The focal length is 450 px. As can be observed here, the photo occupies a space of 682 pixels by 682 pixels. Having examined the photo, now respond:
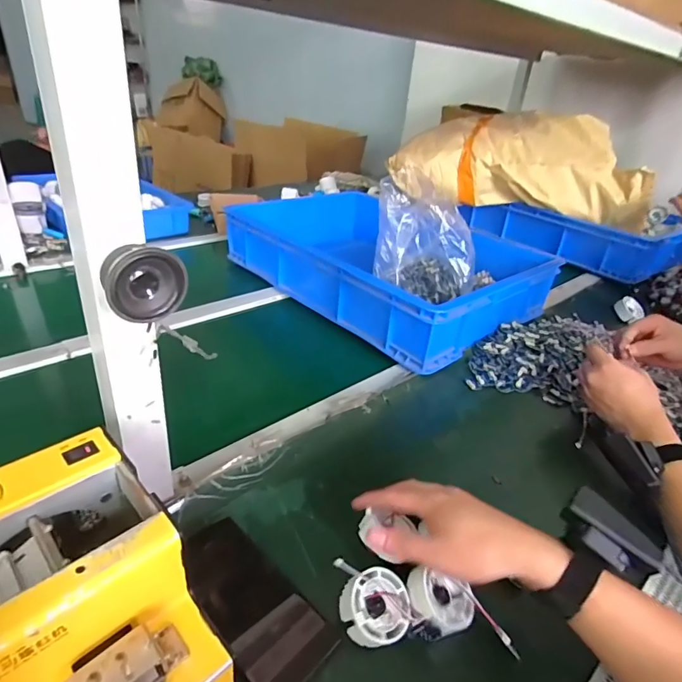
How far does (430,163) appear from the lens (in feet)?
4.042

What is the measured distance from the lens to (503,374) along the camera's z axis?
712mm

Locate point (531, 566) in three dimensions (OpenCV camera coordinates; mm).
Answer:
(143, 170, 339)

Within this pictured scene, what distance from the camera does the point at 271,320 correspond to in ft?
3.109

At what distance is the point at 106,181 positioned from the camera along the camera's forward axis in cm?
29.2

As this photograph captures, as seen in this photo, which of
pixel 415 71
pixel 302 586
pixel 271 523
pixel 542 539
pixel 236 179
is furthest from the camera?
pixel 236 179

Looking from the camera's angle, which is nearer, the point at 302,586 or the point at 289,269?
the point at 302,586

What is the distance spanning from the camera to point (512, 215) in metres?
1.275

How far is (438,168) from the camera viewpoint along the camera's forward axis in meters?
1.233

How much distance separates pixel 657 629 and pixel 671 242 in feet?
3.326

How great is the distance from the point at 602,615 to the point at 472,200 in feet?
3.689

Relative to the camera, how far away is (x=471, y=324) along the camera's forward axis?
0.743 meters

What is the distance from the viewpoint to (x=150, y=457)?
415mm

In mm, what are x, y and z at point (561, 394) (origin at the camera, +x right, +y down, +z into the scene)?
(339, 82, 692)

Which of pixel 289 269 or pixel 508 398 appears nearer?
pixel 508 398

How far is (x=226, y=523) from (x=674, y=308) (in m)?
1.100

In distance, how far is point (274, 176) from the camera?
8.158 feet

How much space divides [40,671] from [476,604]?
0.314m

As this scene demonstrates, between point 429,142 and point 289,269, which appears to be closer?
point 289,269

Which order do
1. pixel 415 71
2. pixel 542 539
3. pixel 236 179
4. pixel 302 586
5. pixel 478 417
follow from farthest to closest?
pixel 236 179 > pixel 415 71 > pixel 478 417 > pixel 302 586 > pixel 542 539

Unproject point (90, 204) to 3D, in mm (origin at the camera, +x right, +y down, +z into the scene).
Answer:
(-162, -89, 291)

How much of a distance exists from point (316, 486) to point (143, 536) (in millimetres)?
251

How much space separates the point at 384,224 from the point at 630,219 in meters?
0.769
